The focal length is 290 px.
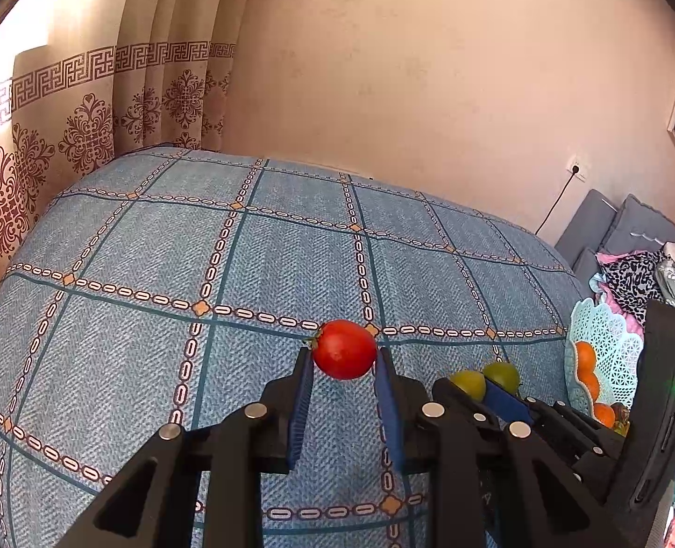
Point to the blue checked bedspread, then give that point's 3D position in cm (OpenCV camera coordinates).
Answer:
(261,278), at (-5.9, 0.3, 22.0)

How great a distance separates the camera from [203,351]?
0.164m

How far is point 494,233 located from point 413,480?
0.397 metres

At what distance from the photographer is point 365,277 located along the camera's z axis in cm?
25.8

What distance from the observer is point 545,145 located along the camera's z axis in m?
0.925

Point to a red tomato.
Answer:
[344, 349]

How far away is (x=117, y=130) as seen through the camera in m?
0.347

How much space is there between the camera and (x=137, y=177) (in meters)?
0.279

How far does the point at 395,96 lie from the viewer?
85.7 cm

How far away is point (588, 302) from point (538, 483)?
0.329m

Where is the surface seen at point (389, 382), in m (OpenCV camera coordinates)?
(0.018, 0.038, 0.094)

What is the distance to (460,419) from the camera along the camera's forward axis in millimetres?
71

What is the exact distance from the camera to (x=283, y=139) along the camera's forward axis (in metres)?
0.959

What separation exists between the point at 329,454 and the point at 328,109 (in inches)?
39.91

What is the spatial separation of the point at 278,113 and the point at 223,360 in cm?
97.0

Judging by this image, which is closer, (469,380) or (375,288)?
(469,380)

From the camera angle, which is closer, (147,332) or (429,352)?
(147,332)

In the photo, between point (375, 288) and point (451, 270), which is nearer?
point (375, 288)

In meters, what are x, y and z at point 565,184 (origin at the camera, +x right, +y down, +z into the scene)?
(1.111, -0.456, 1.030)
